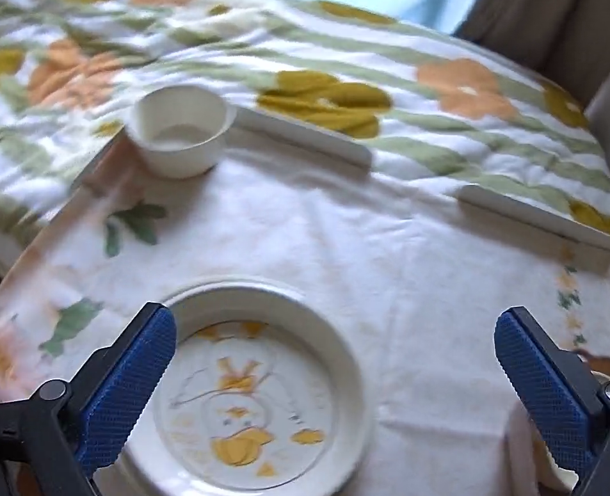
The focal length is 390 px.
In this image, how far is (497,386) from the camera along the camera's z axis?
13.16 inches

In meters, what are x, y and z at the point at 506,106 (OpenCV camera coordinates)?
(0.577, -0.397, 0.972)

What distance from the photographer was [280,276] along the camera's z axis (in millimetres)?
375

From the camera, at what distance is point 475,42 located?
117.7 centimetres

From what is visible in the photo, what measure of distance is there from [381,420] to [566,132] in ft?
3.591

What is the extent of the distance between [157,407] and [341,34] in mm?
1084

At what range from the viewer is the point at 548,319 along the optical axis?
38.5 centimetres

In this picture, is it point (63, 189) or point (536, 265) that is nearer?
point (536, 265)

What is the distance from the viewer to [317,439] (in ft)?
0.892

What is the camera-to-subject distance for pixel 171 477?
235mm

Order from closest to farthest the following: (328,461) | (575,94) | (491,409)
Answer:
(328,461) < (491,409) < (575,94)

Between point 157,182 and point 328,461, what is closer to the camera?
point 328,461

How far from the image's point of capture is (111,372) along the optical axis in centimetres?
8.2

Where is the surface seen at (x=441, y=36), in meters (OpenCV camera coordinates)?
(0.445, -0.693, 1.109)

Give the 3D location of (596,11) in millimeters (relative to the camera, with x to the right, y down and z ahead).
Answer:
(995, -783, 886)

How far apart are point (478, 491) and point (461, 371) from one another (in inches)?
4.74

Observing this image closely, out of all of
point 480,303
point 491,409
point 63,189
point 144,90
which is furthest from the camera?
point 144,90

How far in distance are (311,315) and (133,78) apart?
2.686 ft

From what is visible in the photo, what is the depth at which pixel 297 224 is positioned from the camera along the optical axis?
41.3 centimetres

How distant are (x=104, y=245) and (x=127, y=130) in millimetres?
137

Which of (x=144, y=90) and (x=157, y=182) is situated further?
(x=144, y=90)

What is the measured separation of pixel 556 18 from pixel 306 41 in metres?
0.853

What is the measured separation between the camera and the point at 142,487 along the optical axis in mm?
236
